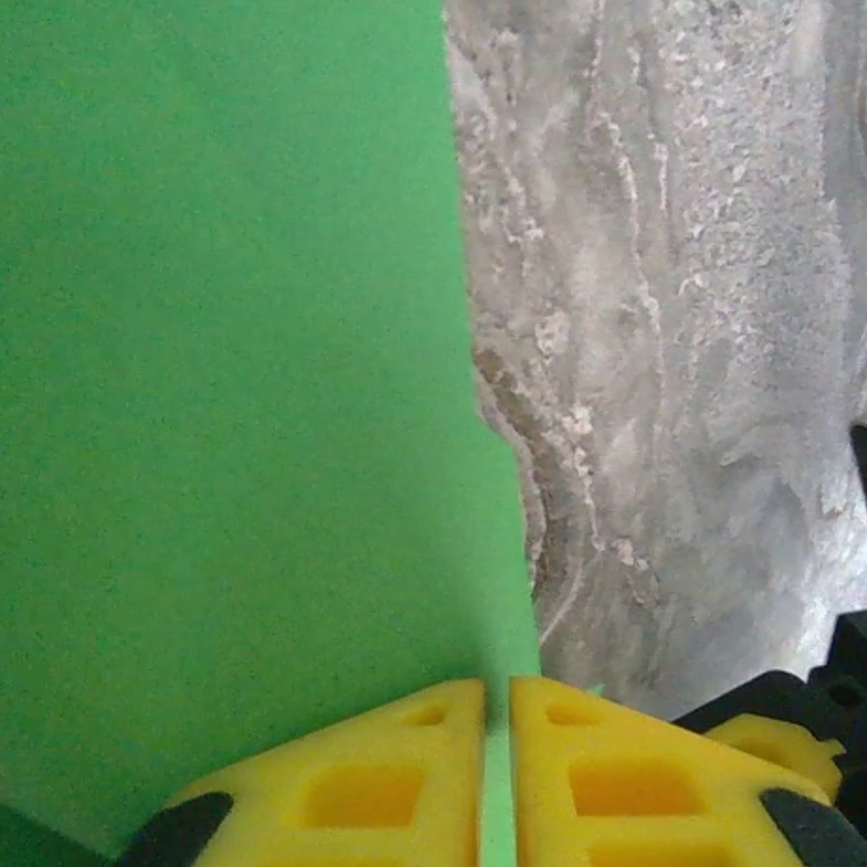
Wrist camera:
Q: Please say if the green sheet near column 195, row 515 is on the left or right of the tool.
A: left
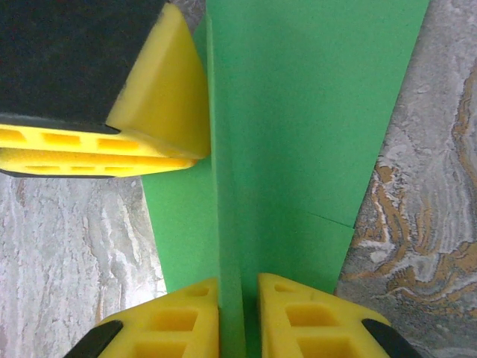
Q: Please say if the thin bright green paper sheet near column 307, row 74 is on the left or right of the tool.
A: right
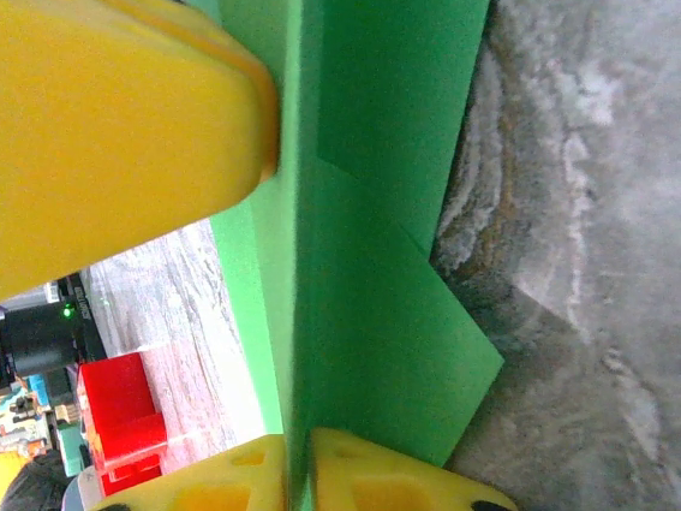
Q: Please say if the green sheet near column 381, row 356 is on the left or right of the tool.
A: right
